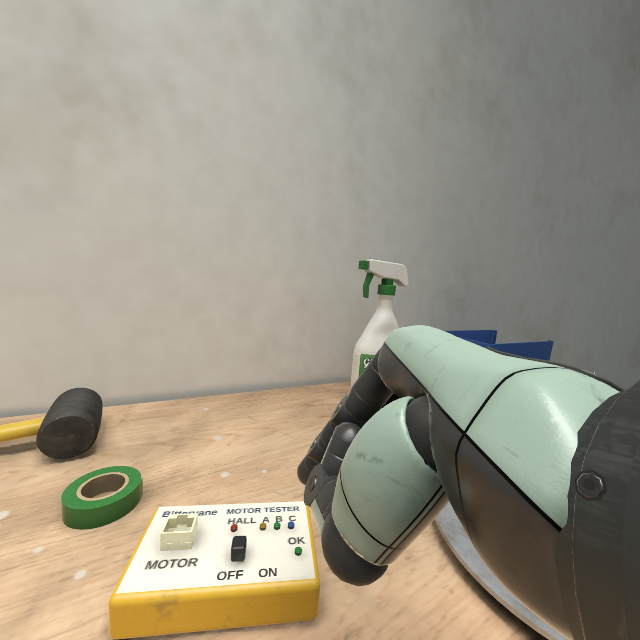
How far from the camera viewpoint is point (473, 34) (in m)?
0.75

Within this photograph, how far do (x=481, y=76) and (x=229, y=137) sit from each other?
2.257ft

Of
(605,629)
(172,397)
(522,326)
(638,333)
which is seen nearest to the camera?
(605,629)

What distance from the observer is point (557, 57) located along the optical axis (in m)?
0.91

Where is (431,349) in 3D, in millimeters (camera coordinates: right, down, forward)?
(36, 9, 99)

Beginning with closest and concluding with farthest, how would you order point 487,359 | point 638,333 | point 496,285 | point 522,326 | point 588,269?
point 487,359, point 496,285, point 522,326, point 588,269, point 638,333

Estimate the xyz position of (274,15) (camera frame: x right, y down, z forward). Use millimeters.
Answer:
(-80, -537, 545)

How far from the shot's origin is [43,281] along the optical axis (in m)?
0.46

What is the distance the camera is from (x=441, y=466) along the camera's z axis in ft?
0.23

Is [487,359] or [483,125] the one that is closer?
[487,359]

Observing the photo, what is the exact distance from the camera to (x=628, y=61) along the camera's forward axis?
1086 millimetres

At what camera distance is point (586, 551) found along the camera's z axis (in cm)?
4.0

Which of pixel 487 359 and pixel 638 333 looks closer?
pixel 487 359

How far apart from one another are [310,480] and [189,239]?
503 millimetres

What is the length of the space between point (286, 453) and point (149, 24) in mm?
660

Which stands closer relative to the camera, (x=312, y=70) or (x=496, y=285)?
(x=312, y=70)

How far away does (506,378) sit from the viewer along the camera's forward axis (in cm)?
6.6

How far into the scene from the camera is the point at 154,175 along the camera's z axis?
1.634 ft

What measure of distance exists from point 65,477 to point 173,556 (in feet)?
0.67

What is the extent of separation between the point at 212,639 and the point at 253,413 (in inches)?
12.82

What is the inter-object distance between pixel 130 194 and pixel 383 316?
46.4 centimetres

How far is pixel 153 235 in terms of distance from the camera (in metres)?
0.51

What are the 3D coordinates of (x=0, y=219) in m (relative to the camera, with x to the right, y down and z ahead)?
(-0.439, -0.138, 0.425)
